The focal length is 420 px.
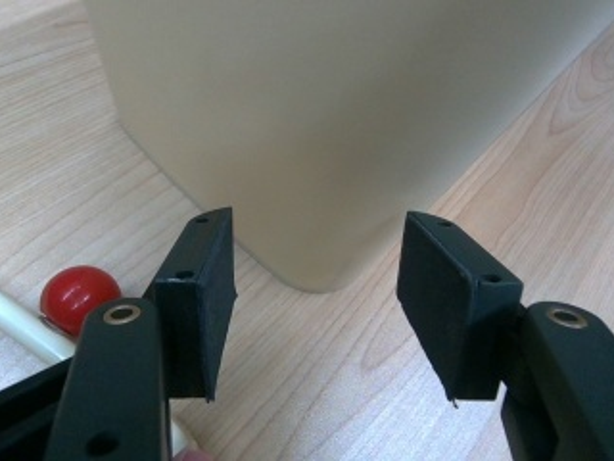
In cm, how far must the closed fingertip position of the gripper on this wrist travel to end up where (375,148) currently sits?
3.4

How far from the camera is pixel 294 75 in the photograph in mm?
81

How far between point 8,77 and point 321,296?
6.99 inches

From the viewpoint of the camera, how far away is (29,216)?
15.8cm

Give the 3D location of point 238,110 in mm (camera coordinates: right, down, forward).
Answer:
(-16, -29, 99)

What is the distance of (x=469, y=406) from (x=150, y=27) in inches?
6.59

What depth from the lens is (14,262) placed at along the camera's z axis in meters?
0.148

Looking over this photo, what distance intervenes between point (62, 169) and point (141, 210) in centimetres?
3.9

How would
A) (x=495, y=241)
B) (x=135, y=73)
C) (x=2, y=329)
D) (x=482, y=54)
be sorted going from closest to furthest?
1. (x=482, y=54)
2. (x=2, y=329)
3. (x=135, y=73)
4. (x=495, y=241)

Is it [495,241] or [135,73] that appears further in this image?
[495,241]

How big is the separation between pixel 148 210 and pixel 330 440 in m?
0.113

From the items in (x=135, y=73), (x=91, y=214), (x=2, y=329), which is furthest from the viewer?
(x=91, y=214)

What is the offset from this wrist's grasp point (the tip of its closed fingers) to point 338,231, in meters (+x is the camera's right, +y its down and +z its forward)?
(0.007, -0.007, 0.014)

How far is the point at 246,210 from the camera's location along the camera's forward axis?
14.9 centimetres

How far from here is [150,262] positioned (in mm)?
160

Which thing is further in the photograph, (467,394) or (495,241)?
(495,241)

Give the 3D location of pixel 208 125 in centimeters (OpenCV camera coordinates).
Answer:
(-3.1, -3.2, 12.7)

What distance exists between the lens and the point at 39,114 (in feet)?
0.593

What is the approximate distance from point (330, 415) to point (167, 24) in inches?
5.23

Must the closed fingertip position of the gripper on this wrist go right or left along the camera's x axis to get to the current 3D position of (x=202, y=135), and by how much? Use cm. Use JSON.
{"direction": "left", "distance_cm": 3.7}

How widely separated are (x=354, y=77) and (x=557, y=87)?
0.251 metres

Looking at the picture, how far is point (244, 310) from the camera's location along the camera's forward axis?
6.28 inches

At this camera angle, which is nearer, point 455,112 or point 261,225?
point 455,112

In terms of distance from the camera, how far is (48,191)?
0.164 m

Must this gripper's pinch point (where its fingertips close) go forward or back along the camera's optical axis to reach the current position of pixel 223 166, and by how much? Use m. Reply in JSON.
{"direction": "forward", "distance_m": 0.025}

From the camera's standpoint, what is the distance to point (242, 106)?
9.7 centimetres

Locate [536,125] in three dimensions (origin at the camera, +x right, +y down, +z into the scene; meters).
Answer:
(0.134, -0.061, 0.252)
